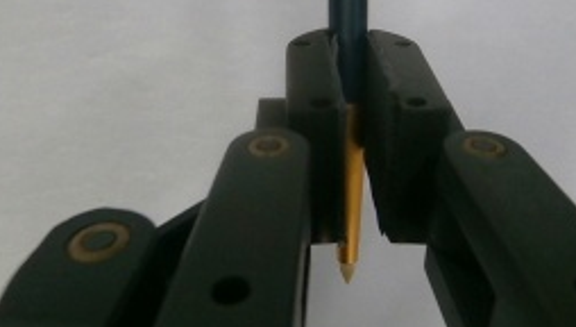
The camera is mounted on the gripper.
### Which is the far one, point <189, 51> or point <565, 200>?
Point <189, 51>.

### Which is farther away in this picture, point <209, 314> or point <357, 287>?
Point <357, 287>.

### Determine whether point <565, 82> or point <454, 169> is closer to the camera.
Point <454, 169>.

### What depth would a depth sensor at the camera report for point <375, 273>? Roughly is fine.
Around 14 cm.

